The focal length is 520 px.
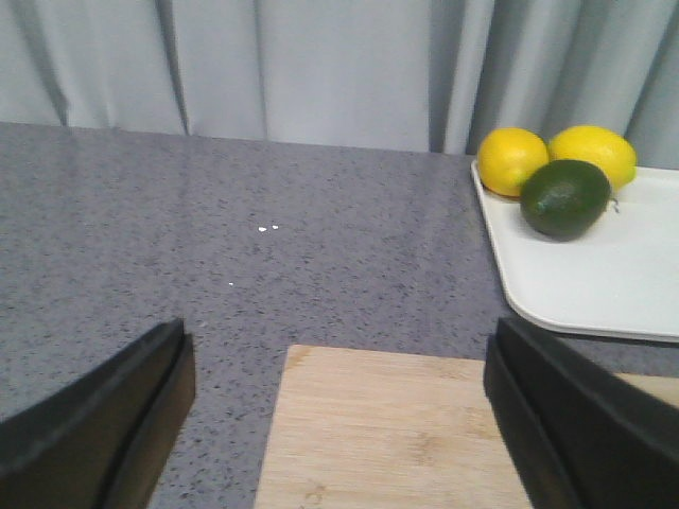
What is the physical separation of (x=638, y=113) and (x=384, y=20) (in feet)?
1.09

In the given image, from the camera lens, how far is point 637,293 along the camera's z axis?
1.329 feet

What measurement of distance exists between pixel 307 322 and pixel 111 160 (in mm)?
311

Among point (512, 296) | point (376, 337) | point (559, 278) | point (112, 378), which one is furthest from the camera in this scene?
point (559, 278)

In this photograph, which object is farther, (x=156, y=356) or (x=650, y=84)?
(x=650, y=84)

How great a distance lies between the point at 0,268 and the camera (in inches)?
15.35

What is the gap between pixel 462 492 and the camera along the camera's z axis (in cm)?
25.0

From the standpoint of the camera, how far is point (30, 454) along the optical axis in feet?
0.20

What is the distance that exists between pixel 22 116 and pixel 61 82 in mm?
68

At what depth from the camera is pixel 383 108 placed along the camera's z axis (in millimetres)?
582

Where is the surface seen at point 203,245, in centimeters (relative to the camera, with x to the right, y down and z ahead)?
(-11.3, 1.2, 42.9)

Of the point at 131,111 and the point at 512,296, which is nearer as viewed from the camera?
the point at 512,296

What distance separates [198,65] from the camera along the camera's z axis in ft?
1.80

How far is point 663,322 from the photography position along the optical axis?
1.241ft

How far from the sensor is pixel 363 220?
0.48 metres

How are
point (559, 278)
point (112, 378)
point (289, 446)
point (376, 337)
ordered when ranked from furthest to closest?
1. point (559, 278)
2. point (376, 337)
3. point (289, 446)
4. point (112, 378)

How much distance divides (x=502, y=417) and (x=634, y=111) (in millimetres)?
639

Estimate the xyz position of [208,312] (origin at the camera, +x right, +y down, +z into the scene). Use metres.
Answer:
(-0.092, 0.057, 0.365)

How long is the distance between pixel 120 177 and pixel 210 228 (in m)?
0.13

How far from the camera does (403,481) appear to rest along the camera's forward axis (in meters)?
0.25

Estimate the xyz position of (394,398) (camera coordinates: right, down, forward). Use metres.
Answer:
(0.030, 0.094, 0.293)

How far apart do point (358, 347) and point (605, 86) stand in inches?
17.23

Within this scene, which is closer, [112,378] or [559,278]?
[112,378]
